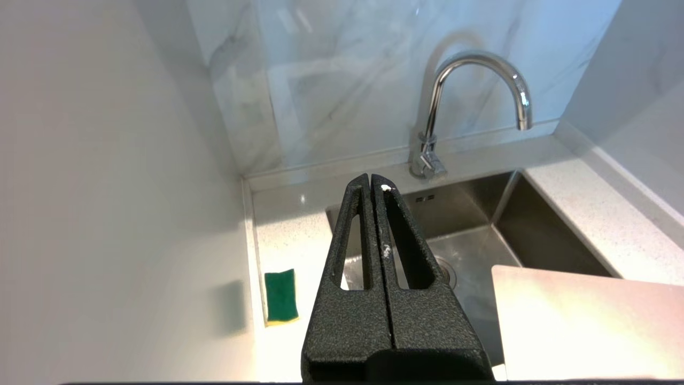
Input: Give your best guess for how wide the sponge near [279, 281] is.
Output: Something like 49 millimetres.
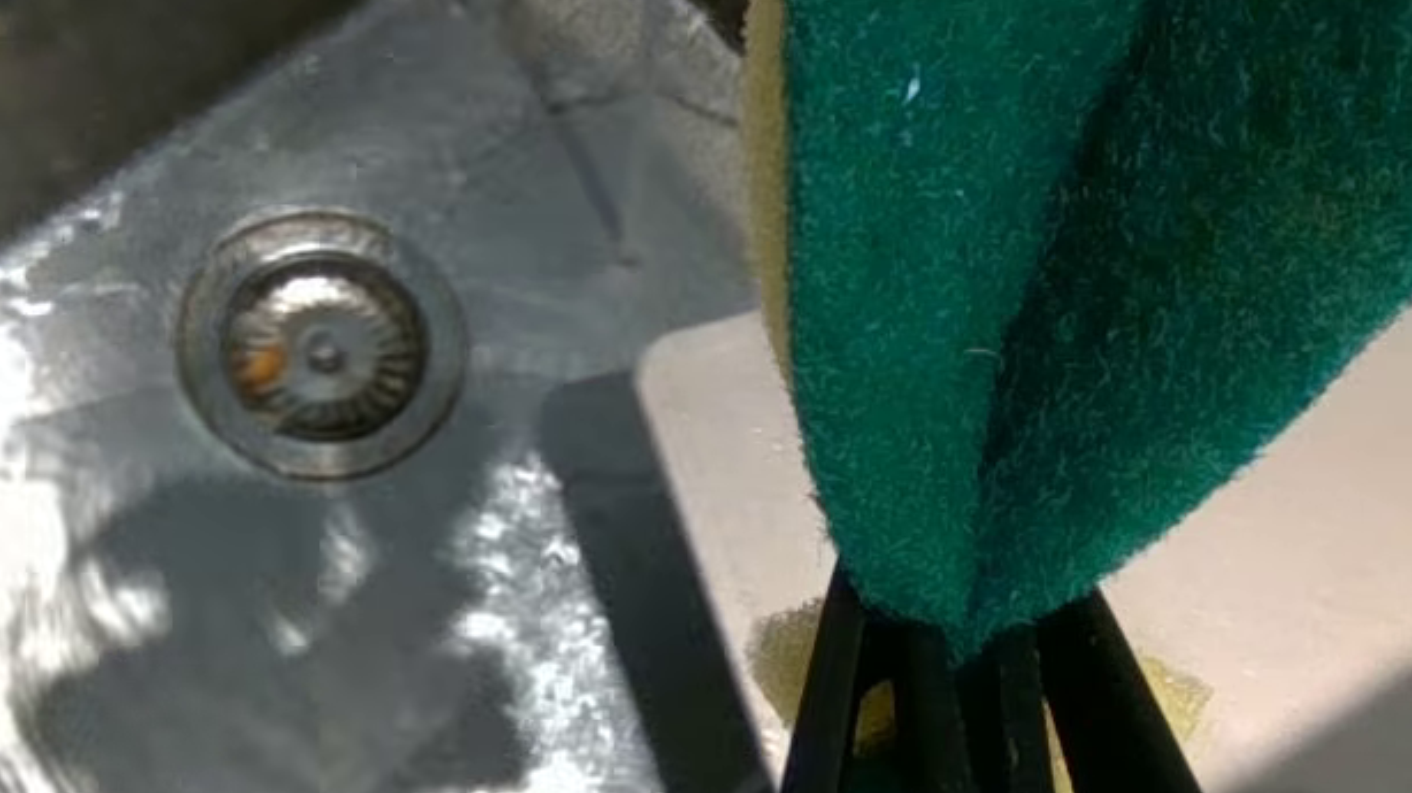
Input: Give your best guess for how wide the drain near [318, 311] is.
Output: Something like 114 millimetres.
